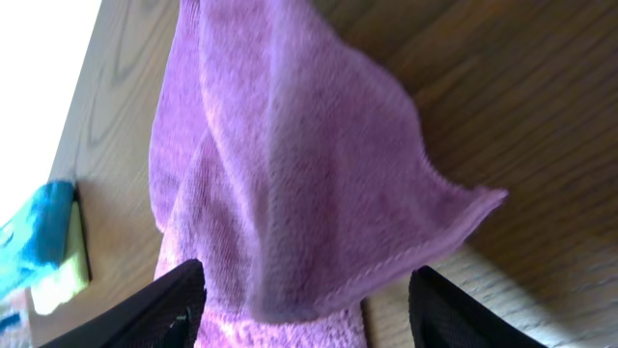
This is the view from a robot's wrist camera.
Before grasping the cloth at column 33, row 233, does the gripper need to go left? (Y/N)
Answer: Y.
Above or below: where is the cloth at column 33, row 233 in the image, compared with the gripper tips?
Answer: Above.
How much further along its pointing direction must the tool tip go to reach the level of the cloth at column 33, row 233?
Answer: 233 mm.
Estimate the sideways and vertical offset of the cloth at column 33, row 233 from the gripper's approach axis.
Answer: Left: 327 mm and down: 149 mm.
